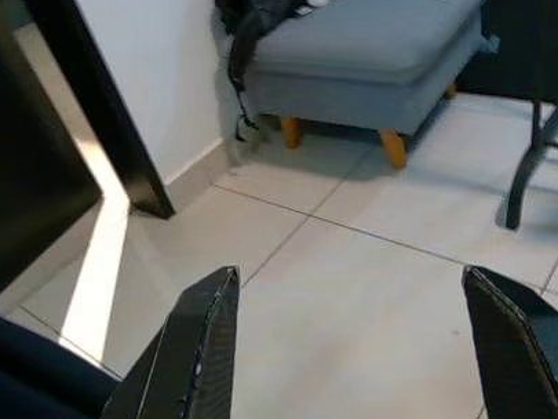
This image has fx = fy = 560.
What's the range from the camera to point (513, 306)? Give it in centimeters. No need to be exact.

9 cm

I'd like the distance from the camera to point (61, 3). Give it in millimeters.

1079 mm

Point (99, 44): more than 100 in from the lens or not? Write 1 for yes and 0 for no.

0

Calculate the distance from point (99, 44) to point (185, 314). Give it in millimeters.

1158 mm

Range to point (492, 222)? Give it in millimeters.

1095 mm

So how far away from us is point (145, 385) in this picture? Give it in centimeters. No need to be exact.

8 cm

